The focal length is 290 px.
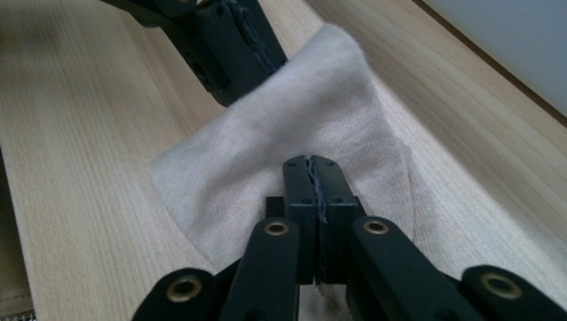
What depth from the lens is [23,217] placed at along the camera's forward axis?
131 millimetres

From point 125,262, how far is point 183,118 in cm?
6.8

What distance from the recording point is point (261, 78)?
0.092m

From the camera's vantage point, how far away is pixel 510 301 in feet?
0.156

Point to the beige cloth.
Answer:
(301, 126)

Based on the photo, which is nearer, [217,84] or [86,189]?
[217,84]

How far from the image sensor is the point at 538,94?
120 millimetres

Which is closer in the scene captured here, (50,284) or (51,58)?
(50,284)

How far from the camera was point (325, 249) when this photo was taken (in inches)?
2.55

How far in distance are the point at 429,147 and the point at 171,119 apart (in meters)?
0.118

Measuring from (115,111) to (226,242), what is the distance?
0.322ft

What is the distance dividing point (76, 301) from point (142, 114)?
0.085m

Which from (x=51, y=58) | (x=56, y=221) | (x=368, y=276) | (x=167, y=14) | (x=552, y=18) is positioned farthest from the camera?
(x=51, y=58)

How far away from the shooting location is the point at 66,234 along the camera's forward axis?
12.5cm

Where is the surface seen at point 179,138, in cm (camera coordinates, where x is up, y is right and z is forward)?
(1.0, -4.9, 13.7)

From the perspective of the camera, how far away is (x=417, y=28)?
146 mm

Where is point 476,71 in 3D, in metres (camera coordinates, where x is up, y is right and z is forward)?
(0.041, 0.089, 0.133)

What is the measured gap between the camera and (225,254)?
0.097 metres
